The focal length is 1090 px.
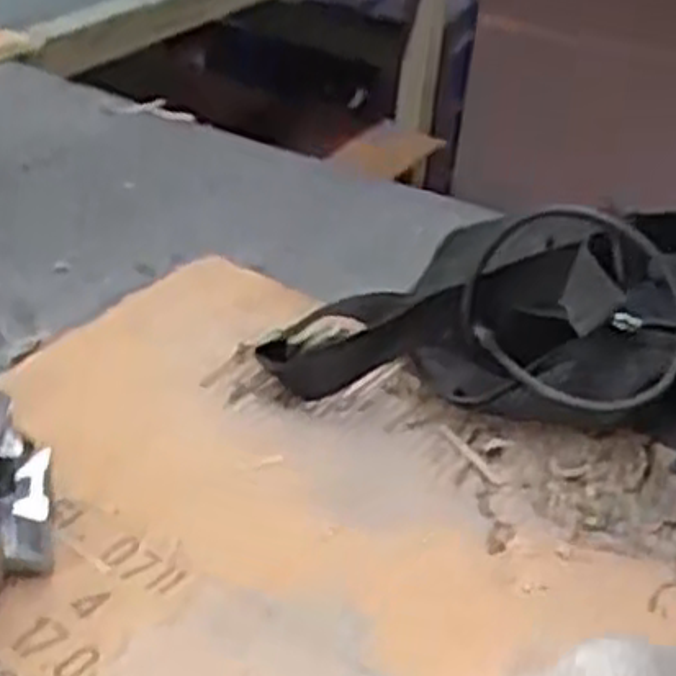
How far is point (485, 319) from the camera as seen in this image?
1.830ft

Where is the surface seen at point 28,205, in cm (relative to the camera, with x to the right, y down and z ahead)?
(-20.6, -8.7, 72.4)

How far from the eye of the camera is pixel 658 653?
238mm

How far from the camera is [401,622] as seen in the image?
437 mm

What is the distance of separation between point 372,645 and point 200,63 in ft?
5.04

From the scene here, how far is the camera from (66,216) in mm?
716

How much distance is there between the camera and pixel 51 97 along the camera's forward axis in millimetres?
858

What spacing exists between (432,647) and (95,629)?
0.439 ft

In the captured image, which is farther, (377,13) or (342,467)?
(377,13)

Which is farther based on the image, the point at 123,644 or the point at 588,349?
the point at 588,349

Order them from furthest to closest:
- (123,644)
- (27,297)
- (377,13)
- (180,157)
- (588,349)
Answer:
(377,13) → (180,157) → (27,297) → (588,349) → (123,644)

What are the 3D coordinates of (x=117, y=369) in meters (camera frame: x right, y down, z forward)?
(-0.115, 0.016, 0.560)

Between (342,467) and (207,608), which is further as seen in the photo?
(342,467)

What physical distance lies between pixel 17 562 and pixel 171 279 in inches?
9.58

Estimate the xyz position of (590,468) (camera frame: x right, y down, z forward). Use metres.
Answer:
(0.120, 0.064, 0.534)

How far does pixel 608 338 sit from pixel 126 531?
0.24m

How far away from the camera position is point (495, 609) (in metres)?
0.45

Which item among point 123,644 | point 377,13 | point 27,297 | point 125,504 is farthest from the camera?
point 377,13

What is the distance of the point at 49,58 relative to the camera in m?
0.99

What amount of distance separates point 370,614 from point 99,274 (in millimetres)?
317

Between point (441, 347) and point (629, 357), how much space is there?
3.51 inches

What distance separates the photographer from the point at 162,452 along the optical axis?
1.676 ft

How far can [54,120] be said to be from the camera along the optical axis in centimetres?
83.4
